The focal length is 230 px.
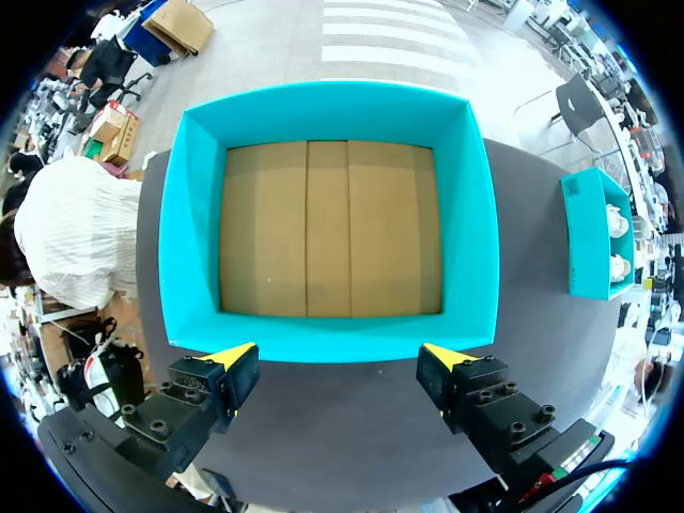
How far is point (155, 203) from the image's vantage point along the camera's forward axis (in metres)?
0.334

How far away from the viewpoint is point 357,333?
0.860ft

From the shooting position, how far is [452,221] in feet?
0.967

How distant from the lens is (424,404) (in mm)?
341

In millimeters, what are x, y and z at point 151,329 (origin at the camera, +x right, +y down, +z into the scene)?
(-395, 142, 335)

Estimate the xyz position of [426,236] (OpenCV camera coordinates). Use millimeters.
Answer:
(136, -39, 334)

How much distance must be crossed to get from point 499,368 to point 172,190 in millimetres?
323

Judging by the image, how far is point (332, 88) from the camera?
208 millimetres

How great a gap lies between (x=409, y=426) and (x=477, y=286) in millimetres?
313

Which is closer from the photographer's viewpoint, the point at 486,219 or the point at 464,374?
the point at 464,374

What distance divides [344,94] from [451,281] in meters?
0.294

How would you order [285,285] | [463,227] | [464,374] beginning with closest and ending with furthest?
1. [464,374]
2. [463,227]
3. [285,285]

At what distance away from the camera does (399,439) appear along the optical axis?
1.118 ft

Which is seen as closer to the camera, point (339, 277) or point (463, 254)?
point (463, 254)

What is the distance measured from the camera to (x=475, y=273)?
241 mm

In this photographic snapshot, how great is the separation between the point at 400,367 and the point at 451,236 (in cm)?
22.5

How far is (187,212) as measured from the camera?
0.244m

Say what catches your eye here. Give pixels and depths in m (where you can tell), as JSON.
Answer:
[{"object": "shoebox", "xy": [588, 229]}, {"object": "empty teal box", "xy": [193, 214], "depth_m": 0.259}]
